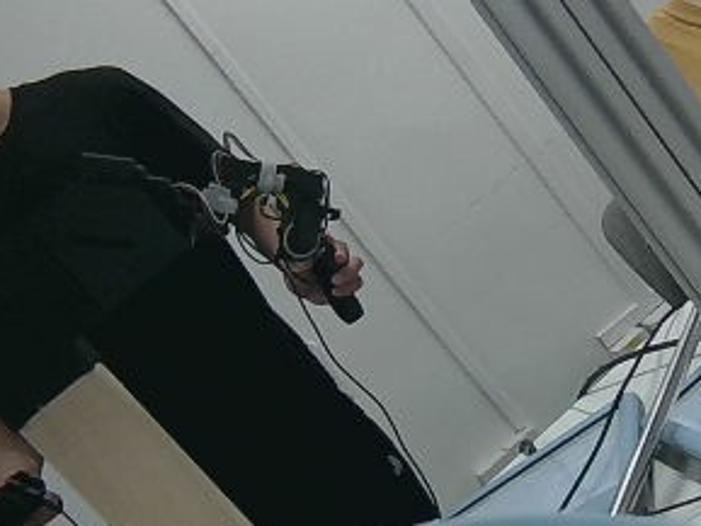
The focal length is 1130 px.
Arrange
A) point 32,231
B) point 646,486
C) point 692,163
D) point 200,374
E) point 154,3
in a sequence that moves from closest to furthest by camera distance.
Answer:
point 692,163 → point 646,486 → point 32,231 → point 200,374 → point 154,3

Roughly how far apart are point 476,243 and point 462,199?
10.3cm

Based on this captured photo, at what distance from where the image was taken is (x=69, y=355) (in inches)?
45.31

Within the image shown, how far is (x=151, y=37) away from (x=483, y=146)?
2.427 feet

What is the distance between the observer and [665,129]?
584 mm

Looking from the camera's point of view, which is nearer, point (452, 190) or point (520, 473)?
point (520, 473)

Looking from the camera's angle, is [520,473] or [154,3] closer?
[520,473]

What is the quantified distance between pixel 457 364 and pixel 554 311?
26.2 centimetres

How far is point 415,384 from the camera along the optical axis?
2524mm

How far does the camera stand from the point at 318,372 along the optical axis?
5.518 feet

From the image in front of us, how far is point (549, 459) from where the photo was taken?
1128 millimetres

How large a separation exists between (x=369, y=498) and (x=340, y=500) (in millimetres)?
48

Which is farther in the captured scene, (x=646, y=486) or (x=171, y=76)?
(x=171, y=76)

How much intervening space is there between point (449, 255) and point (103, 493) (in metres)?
1.490

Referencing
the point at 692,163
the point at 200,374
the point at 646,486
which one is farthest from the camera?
the point at 200,374

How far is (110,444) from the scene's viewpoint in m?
1.151

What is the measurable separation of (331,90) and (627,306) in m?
0.840

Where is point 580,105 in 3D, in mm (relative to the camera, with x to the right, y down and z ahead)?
(119, -82, 583)

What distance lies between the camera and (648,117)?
58.3cm

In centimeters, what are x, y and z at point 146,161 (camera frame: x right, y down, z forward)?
(-27.9, -13.9, 163.0)

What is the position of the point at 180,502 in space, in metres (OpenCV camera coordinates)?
(-0.171, 0.244, 1.159)

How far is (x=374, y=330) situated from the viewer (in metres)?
2.511

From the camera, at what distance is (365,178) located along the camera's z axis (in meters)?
2.508
